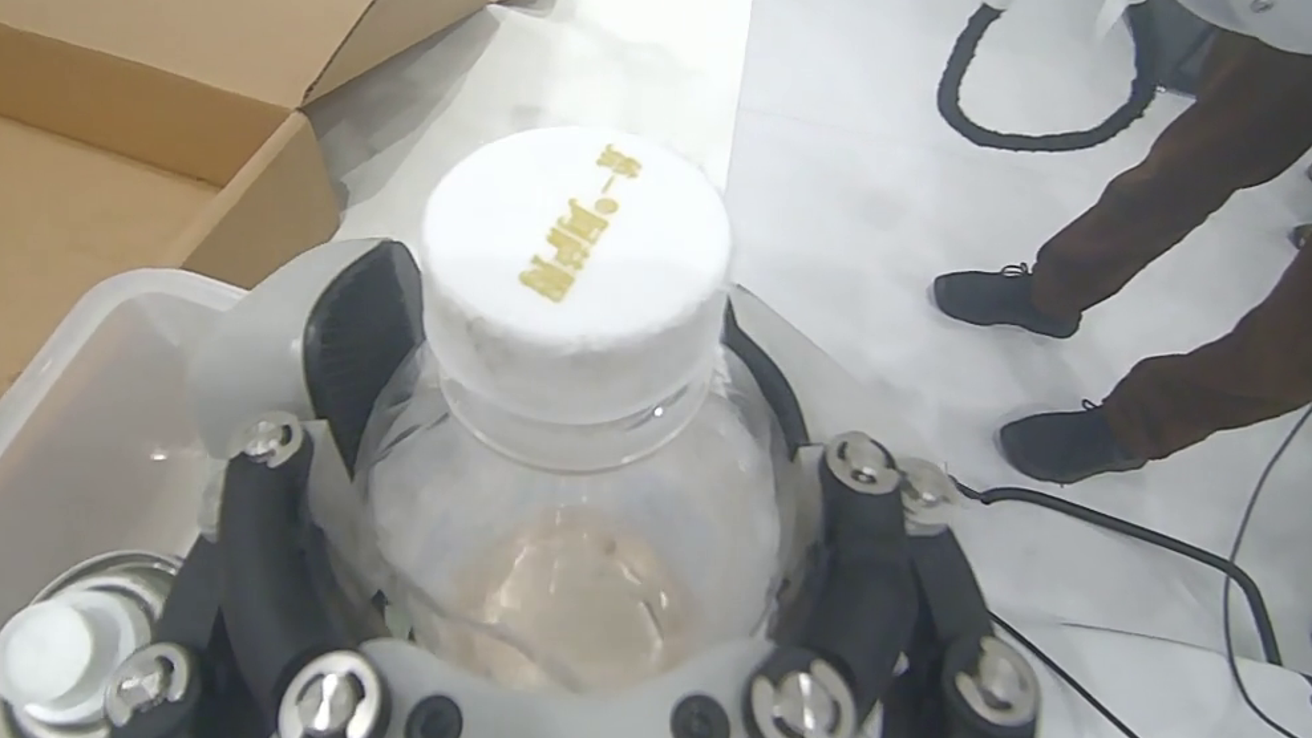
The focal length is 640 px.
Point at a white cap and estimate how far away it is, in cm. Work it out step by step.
Position in the image: (575, 256)
Edges: (424, 276), (727, 276)
Apparent size = 727 - 424 = 303 px
Real size ~ 3.7 cm
Depth = focal length * real size / apparent size = 640 * 3.7 / 303 = 7.8 cm
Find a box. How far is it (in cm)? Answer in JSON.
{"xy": [3, 96], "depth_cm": 31.5}
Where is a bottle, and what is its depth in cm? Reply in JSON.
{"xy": [575, 499], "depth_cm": 8.9}
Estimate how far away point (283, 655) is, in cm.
6.6
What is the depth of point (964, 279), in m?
1.140
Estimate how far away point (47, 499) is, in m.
0.175
